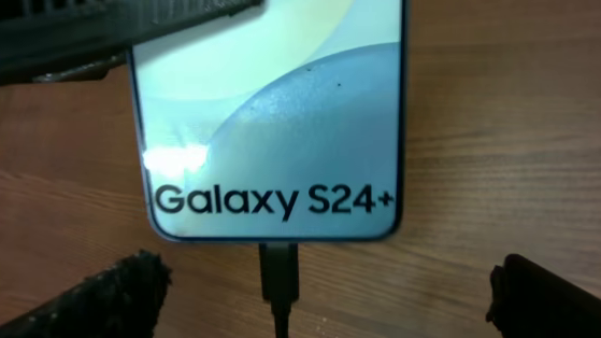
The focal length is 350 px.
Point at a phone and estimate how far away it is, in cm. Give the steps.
Pixel: (270, 86)
Opposite edges: (133, 96), (404, 96)
Apparent size = 404 − 133 = 271 px
Actual size ≈ 6.8 cm
Distance = focal length × actual size / apparent size = 350 × 6.8 / 271 = 8.8 cm
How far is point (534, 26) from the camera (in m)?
0.35
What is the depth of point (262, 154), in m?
0.09
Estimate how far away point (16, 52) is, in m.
0.07
